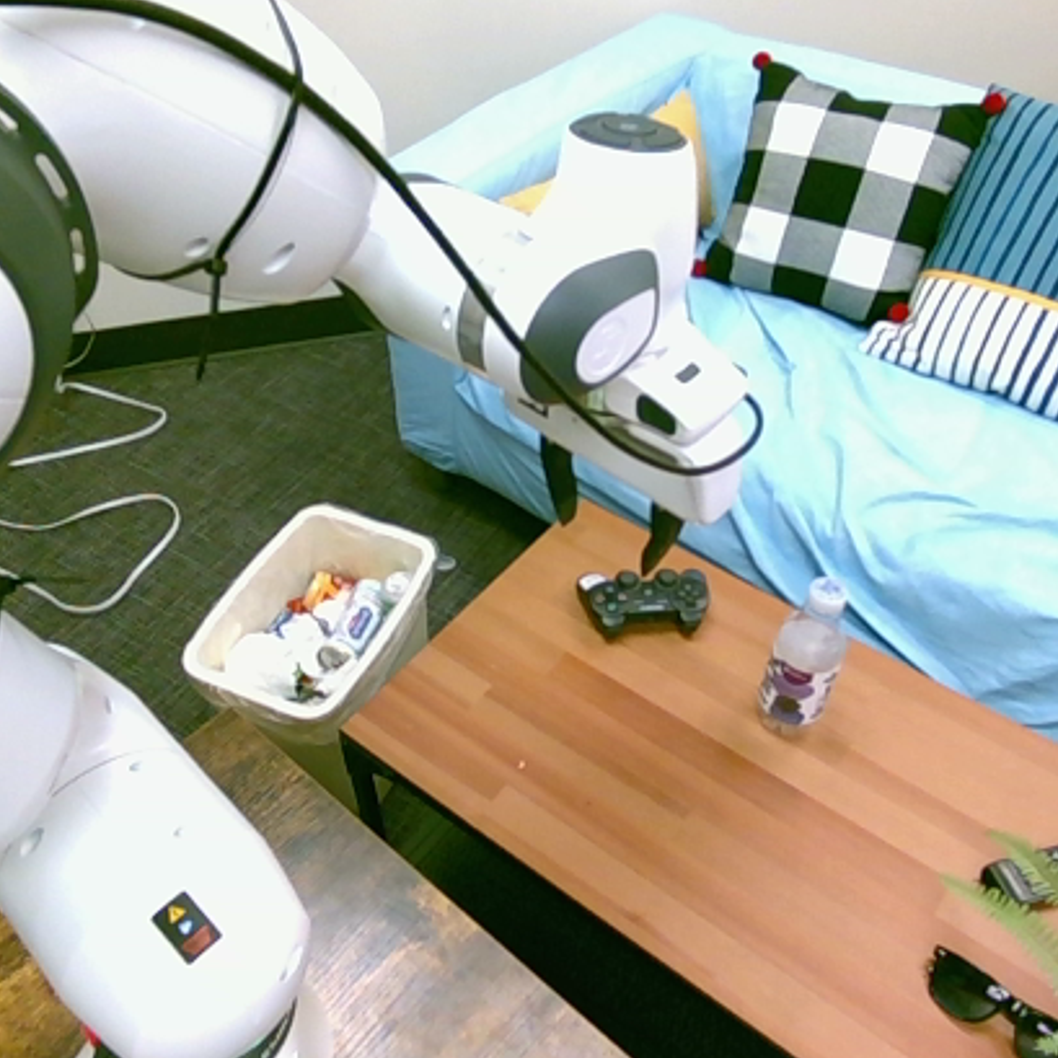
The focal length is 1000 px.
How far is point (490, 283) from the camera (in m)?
0.545
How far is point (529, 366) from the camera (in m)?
0.546
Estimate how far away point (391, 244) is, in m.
0.571
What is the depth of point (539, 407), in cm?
76.0
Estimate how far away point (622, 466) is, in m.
0.726
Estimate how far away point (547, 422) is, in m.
0.763
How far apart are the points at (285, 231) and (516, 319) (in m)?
0.213
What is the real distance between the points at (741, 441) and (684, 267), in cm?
12.8
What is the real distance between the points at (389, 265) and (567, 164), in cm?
11.5
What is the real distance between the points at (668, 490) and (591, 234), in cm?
21.6
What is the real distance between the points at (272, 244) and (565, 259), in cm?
22.7
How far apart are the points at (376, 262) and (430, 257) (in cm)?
3.1
